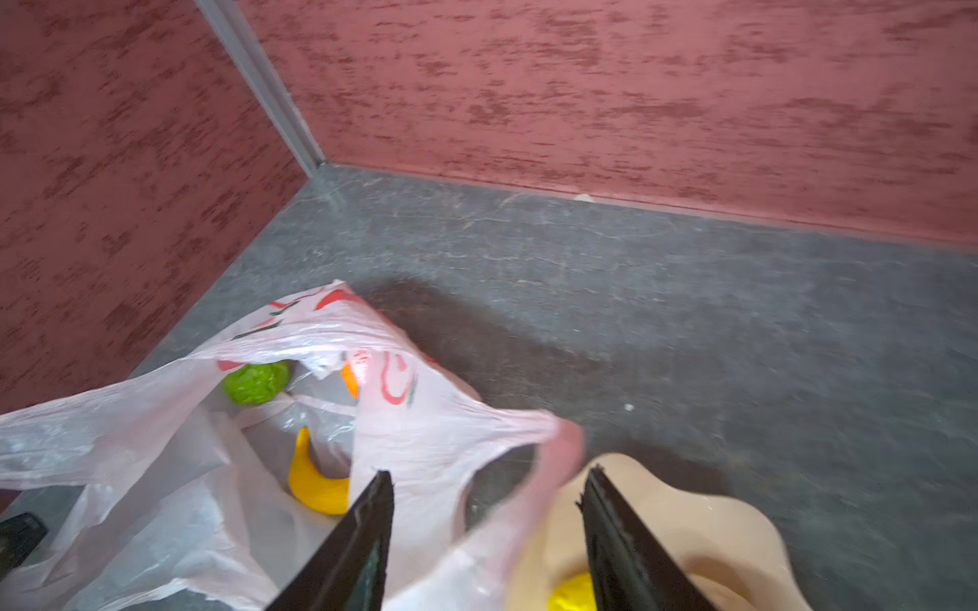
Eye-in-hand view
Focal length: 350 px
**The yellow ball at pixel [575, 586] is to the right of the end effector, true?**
yep

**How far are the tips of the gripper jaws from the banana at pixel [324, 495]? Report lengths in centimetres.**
32.0 cm

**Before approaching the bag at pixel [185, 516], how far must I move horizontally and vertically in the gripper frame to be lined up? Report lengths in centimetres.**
left by 24.0 cm, down by 18.8 cm

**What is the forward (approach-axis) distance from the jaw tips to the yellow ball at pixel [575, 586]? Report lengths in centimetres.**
7.3 cm

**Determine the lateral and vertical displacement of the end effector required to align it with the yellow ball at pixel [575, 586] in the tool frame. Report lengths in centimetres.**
right by 7.0 cm, down by 20.3 cm

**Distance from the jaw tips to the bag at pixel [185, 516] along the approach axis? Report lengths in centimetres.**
11.5 cm

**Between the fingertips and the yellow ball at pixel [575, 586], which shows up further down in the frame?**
the yellow ball at pixel [575, 586]

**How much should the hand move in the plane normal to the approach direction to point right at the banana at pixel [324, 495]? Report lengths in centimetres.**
left by 15.4 cm, down by 23.0 cm

